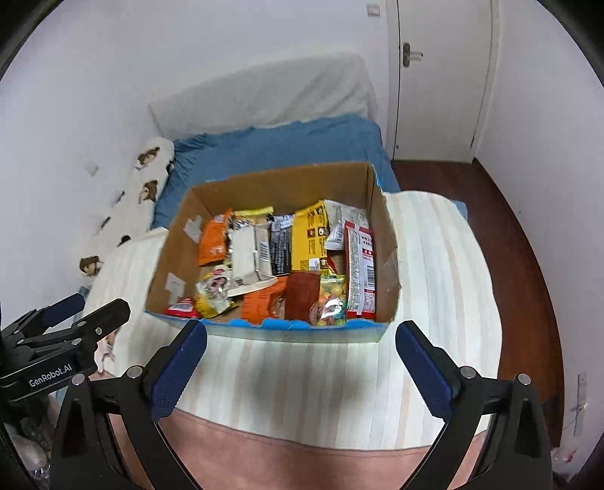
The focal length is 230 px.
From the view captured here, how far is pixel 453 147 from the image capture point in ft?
5.067

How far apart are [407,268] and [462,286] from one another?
0.318 feet

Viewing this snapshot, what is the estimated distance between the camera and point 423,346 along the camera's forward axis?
8.6cm

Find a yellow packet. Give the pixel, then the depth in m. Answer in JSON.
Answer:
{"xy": [311, 237], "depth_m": 0.360}

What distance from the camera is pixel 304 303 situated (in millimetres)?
300

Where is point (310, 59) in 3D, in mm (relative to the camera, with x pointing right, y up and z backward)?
(60, 1191, -1045)

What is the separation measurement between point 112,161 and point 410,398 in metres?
1.652

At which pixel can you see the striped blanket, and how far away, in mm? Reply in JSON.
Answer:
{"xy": [434, 271], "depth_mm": 325}

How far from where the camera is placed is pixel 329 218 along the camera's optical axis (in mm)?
378

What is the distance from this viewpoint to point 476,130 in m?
1.338

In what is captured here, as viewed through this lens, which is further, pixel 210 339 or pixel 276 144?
pixel 276 144

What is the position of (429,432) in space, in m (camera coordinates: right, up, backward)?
(0.174, -0.241, -0.207)

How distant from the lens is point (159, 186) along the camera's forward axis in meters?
1.119

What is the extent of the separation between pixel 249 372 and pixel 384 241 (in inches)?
10.57

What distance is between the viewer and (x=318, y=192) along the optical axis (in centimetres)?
39.2

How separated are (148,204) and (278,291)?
111.7 cm

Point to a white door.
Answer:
[441,75]

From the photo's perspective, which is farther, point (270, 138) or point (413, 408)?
point (270, 138)

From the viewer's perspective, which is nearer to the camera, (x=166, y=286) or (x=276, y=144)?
(x=166, y=286)

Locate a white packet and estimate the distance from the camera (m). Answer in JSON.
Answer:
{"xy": [245, 252], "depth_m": 0.333}

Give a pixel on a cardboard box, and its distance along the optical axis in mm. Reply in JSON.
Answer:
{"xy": [381, 211], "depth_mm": 305}

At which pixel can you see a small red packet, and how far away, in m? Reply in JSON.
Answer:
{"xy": [181, 307], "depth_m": 0.330}

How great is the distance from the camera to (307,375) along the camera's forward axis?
0.292m
